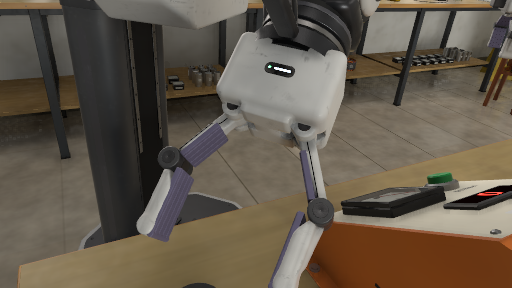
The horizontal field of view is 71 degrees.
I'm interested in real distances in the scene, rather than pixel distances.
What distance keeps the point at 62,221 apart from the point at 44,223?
0.066 metres

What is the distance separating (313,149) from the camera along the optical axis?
0.217m

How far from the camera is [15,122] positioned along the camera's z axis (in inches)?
87.29

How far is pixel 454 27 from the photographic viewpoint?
372.0 centimetres

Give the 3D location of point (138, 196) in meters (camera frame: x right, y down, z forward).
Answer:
(-0.293, 0.131, 0.895)

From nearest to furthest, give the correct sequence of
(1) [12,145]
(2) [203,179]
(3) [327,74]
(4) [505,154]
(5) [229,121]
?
1. (3) [327,74]
2. (5) [229,121]
3. (4) [505,154]
4. (2) [203,179]
5. (1) [12,145]

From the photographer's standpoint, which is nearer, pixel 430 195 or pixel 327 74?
pixel 327 74

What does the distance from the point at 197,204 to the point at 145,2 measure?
0.791 meters

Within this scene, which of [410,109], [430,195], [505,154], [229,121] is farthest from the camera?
[410,109]

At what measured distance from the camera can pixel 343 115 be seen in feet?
8.675

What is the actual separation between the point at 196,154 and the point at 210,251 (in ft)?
0.454

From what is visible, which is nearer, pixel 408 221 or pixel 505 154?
pixel 408 221

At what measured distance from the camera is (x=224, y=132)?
237 mm

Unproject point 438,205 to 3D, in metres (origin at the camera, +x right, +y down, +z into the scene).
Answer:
(0.141, 0.048, 0.277)

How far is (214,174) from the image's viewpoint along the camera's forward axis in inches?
72.83

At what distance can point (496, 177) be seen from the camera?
0.484m

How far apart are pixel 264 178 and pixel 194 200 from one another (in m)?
0.658

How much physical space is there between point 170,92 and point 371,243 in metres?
1.945

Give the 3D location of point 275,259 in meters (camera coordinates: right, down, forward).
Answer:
(0.018, 0.106, 0.330)

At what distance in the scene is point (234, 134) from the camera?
2.262 meters

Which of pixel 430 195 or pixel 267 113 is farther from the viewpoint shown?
pixel 430 195

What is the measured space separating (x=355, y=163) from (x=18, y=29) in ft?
6.859

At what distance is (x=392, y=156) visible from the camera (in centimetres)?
214.0
